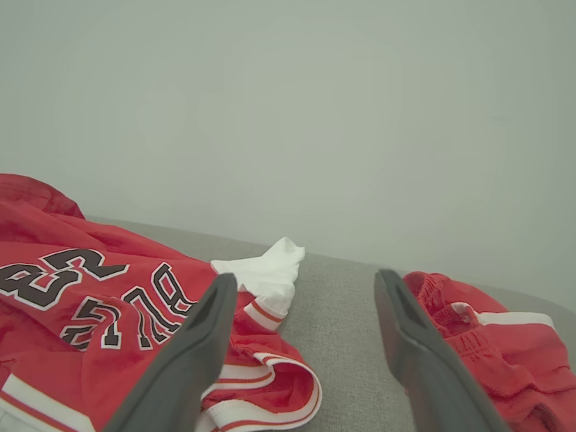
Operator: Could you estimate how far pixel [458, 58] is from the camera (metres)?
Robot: 0.579 m.
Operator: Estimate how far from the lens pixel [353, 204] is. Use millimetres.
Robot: 673 mm.
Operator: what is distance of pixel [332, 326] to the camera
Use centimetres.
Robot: 33.6 cm.
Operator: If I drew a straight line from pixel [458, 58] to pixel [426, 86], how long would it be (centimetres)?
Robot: 6.2 cm.
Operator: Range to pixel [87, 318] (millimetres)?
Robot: 249 mm.
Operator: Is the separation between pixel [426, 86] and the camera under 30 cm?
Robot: No.
